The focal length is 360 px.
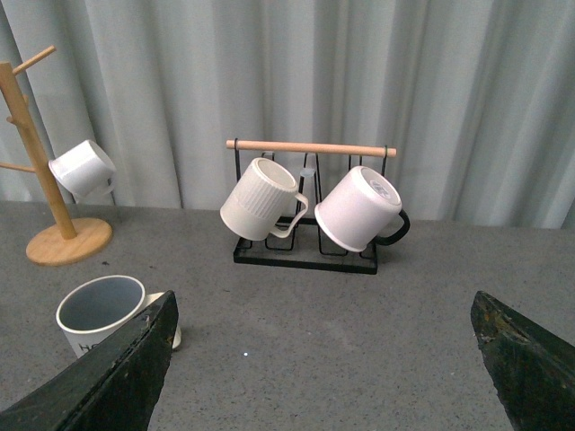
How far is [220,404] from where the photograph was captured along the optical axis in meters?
0.365

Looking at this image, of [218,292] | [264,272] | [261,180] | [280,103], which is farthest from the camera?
[280,103]

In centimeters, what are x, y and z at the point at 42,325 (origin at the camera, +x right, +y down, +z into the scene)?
(-31.6, 13.6, 45.6)

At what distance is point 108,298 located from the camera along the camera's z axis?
1.280ft

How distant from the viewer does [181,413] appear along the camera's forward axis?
1.170 feet

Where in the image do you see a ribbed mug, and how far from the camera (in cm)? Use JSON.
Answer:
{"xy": [261, 202], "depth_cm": 48.9}

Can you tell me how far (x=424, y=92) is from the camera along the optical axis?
0.605 meters

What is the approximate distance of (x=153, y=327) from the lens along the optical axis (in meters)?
0.082

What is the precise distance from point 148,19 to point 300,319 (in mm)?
505

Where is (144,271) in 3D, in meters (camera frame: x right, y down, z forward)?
(-0.222, 0.080, 0.550)

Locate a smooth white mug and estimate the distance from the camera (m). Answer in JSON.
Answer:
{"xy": [359, 211], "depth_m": 0.464}

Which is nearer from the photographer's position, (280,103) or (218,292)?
(218,292)

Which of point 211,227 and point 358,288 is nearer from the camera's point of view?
point 358,288

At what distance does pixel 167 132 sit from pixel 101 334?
42.1 centimetres

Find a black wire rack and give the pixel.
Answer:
(305, 256)

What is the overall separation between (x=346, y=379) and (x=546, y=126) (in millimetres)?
532

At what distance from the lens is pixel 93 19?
52.6 cm

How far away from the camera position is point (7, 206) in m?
0.729

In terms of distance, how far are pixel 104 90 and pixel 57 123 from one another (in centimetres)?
10.4

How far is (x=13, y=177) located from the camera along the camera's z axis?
0.722m
